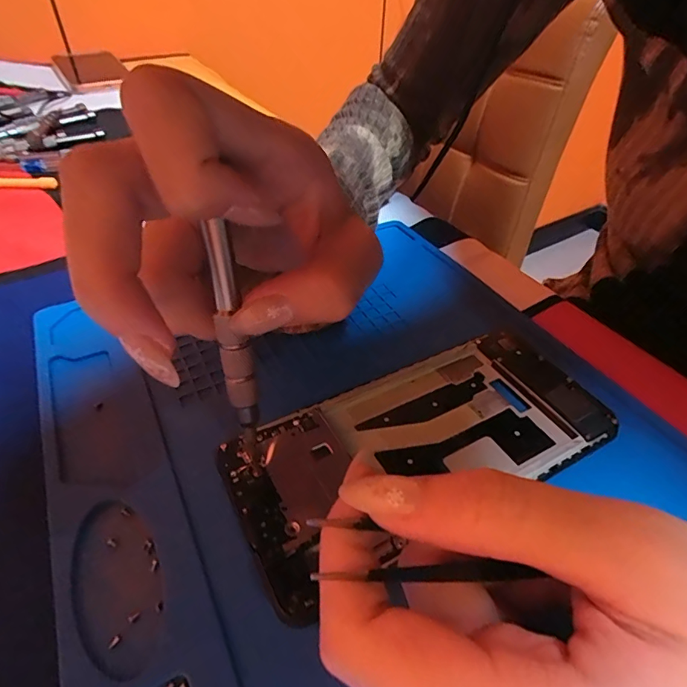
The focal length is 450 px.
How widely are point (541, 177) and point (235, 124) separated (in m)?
0.76

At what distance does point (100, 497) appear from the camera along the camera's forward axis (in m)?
0.16

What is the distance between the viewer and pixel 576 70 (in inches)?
25.16

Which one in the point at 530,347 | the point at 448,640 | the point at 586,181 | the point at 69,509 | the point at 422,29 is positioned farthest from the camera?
the point at 586,181

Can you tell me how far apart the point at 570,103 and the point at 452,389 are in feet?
2.17

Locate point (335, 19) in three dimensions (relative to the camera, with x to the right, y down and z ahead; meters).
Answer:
(-0.015, -0.599, 0.840)

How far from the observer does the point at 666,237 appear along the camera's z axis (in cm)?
24.2

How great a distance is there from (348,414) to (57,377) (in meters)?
0.13

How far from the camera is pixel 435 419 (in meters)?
0.19

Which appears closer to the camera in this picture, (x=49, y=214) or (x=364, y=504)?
(x=364, y=504)

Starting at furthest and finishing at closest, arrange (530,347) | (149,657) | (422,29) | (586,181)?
(586,181) > (422,29) > (530,347) > (149,657)

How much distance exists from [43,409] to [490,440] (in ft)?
0.61

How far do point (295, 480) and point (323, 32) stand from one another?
92.4cm

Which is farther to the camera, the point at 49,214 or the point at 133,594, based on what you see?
the point at 49,214

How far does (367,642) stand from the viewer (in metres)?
0.08

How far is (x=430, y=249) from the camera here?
29.5 centimetres

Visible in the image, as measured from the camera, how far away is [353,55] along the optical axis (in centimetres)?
93.1

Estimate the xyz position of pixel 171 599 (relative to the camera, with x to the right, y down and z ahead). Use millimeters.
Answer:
(-53, 78, 139)

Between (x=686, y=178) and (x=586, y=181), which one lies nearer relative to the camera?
(x=686, y=178)

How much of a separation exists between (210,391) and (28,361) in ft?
0.29

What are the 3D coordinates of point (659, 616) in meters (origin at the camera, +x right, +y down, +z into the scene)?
(0.057, 0.049, 0.082)

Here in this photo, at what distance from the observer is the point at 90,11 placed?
596mm

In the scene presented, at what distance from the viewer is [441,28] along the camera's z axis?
29.0 cm
